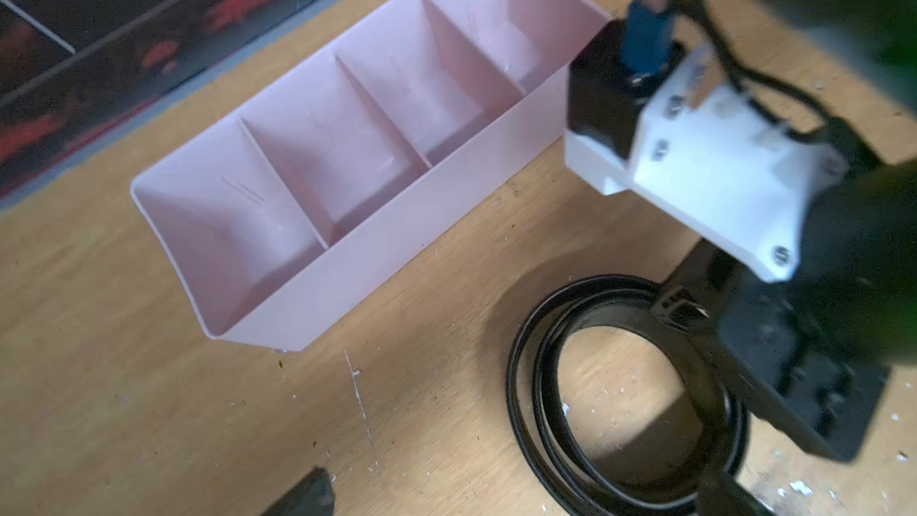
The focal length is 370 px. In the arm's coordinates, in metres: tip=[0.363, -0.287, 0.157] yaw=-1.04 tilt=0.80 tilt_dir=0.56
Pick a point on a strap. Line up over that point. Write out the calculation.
Strap: at (569, 477)
Going straight down, the gripper lands at: (507, 435)
Error right in the image ≈ 0.035 m
Error up in the image ≈ -0.018 m
Image right, in the arm's axes = (cos(yaw), sin(yaw)) = (cos(-1.04), sin(-1.04)) = (0.506, -0.862)
Image up, in the arm's axes = (-sin(yaw), cos(yaw)) = (0.862, 0.506)
Move = error right × image right + error up × image up = 0.035 × (0.506, -0.862) + (-0.018) × (0.862, 0.506) = (0.002, -0.039) m
Goal = tip + move = (0.363, -0.287) + (0.002, -0.039) = (0.365, -0.326) m
Length of the move = √(0.002² + (-0.039)²) = 0.039 m
Lined up to begin with (within 0.02 m)? 0.039 ≥ 0.02, so no
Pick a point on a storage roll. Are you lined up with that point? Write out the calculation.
Storage roll: at (549, 426)
Going straight down, the gripper lands at: (507, 435)
Error right in the image ≈ 0.025 m
Error up in the image ≈ 0.006 m
Image right, in the arm's axes = (cos(yaw), sin(yaw)) = (cos(-1.04), sin(-1.04)) = (0.506, -0.862)
Image up, in the arm's axes = (-sin(yaw), cos(yaw)) = (0.862, 0.506)
Move = error right × image right + error up × image up = 0.025 × (0.506, -0.862) + 0.006 × (0.862, 0.506) = (0.018, -0.019) m
Goal = tip + move = (0.363, -0.287) + (0.018, -0.019) = (0.381, -0.306) m
Length of the move = √(0.018² + (-0.019)²) = 0.026 m
Lined up (within 0.02 m)? 0.026 ≥ 0.02, so no
